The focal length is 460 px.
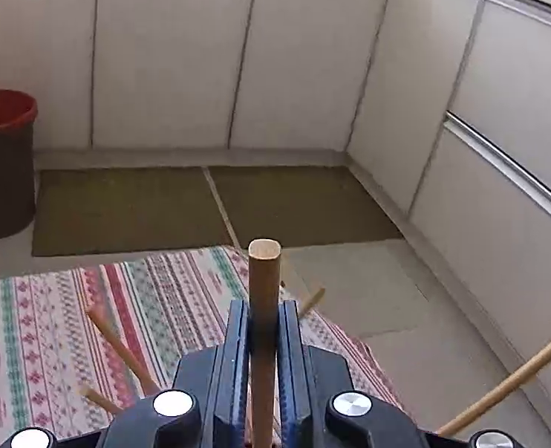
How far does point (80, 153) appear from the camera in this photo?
121.0 centimetres

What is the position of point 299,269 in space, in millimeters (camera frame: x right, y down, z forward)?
(59, 110, 1107)

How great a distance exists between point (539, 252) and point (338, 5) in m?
0.842

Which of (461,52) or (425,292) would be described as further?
(425,292)

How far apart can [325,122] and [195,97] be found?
0.426 meters

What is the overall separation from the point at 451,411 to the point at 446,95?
0.724 metres

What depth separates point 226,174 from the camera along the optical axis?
1.392 meters

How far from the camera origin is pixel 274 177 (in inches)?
56.51

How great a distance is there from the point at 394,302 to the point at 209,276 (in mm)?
587

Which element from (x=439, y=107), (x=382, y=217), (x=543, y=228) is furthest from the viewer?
(x=382, y=217)

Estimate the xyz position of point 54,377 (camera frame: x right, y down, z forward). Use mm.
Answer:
(-247, 176, 453)

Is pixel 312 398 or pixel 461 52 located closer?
pixel 312 398

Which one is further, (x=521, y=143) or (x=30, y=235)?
(x=30, y=235)

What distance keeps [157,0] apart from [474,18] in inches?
30.14

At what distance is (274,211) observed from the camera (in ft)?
4.219

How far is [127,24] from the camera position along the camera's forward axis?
1025 mm

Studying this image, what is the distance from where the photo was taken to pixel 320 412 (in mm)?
81

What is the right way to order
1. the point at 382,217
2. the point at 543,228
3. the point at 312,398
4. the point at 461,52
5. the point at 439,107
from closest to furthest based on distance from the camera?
1. the point at 312,398
2. the point at 543,228
3. the point at 461,52
4. the point at 439,107
5. the point at 382,217

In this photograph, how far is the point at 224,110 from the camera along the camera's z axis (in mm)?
1274

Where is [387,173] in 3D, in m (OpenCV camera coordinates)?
(0.325, -0.145, 1.298)

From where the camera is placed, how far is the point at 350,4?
1180 mm

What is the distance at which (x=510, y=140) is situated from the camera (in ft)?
2.810

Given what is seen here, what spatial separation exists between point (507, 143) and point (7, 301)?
94.4 centimetres
